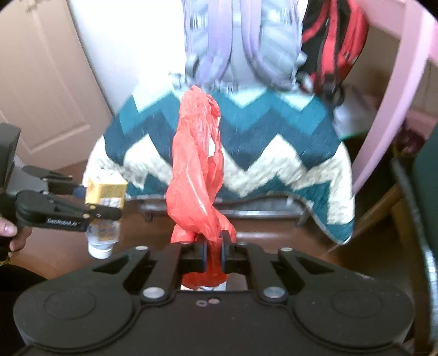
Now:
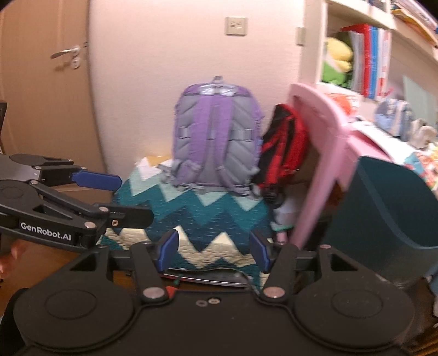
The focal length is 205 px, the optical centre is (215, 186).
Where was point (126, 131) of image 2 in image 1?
[123, 48]
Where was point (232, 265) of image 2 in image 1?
[287, 187]
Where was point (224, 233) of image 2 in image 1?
[277, 139]
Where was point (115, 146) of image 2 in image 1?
[113, 69]
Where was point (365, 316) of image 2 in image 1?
on the gripper
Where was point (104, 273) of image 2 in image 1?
on the gripper
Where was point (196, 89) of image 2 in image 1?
out of view
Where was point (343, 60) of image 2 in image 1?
out of view
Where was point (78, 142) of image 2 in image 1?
[67, 76]
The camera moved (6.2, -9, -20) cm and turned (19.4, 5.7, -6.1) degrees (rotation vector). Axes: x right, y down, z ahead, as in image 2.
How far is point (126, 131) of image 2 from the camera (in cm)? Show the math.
Same point in image 1: (123, 48)
Lens distortion: too large to triangulate
Estimated depth ≈ 95.5 cm
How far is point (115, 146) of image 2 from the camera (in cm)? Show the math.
Same point in image 1: (113, 69)
Lens distortion: too large to triangulate
Estimated depth ≈ 100.8 cm
